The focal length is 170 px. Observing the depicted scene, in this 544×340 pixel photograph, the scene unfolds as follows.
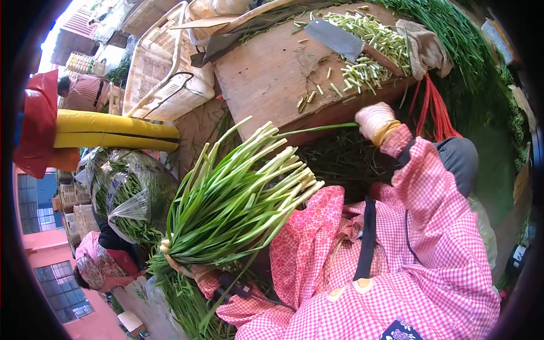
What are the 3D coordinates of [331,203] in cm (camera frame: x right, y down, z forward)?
(13.2, 8.2, 40.7)

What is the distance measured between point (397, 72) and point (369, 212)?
353 mm

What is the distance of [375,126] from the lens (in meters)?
0.28

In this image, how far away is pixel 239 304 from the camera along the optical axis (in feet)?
0.87

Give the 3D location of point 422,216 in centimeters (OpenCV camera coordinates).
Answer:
(25.6, 8.2, 22.1)

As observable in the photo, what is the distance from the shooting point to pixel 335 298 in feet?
0.62

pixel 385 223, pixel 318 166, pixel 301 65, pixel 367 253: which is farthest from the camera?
pixel 318 166

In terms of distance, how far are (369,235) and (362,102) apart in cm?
33.0

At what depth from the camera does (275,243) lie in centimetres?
32.8

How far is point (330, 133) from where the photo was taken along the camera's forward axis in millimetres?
658

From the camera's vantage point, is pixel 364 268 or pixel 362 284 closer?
pixel 362 284

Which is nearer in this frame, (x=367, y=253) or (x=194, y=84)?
(x=367, y=253)

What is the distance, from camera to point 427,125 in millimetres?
464

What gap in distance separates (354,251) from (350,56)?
0.47 m

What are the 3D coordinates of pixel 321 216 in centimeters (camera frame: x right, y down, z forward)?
(10.1, 10.6, 38.2)

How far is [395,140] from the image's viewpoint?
241 millimetres

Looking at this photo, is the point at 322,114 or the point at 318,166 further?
the point at 318,166

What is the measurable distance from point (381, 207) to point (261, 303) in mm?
351

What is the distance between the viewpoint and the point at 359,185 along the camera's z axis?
59.4cm

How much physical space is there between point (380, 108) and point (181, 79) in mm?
714

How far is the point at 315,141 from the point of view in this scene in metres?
0.68

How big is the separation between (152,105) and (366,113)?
0.86 meters

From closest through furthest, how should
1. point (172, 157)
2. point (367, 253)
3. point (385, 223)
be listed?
point (367, 253)
point (385, 223)
point (172, 157)
